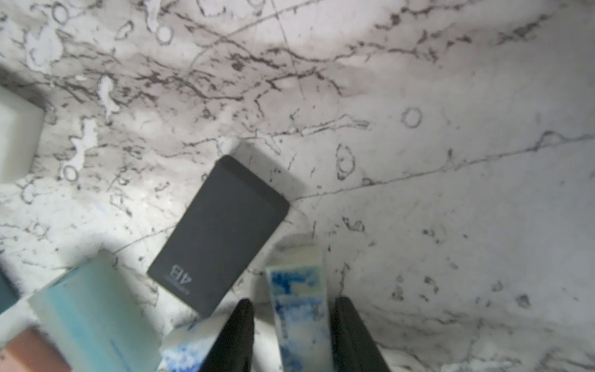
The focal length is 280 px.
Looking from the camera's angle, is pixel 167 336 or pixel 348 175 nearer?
pixel 348 175

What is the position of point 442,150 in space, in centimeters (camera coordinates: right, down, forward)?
(4.2, -1.0, 8.1)

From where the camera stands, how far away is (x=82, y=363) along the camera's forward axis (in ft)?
0.32

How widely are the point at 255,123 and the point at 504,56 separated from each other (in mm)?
70

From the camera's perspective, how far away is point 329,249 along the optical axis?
0.309ft

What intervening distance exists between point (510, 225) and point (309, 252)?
0.199 feet

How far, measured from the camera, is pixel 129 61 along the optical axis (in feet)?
0.27

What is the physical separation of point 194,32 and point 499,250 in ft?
0.36

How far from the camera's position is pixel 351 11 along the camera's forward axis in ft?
0.24

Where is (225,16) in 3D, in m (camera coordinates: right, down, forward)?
(-0.020, -0.045, 0.076)

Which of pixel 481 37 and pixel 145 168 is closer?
pixel 481 37

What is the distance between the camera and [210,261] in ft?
0.29

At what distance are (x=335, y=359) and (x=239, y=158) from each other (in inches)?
2.67

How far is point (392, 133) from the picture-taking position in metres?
0.08

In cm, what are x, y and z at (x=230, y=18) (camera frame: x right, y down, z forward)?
(-1.9, -4.4, 7.6)

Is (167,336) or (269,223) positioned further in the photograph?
(167,336)

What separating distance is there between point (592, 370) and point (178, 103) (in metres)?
0.15

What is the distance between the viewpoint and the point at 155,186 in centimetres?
9.3

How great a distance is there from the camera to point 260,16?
0.246 ft

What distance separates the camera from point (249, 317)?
9.3 centimetres

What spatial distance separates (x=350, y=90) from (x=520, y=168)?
0.172 feet
